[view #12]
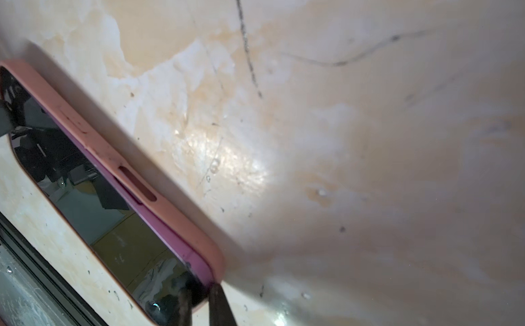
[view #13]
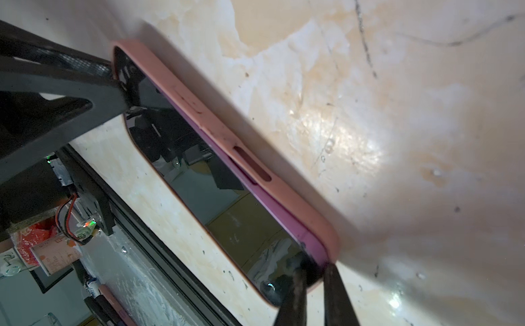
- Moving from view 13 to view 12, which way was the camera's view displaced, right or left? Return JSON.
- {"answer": "right"}
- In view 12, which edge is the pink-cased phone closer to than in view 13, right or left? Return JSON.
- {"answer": "left"}
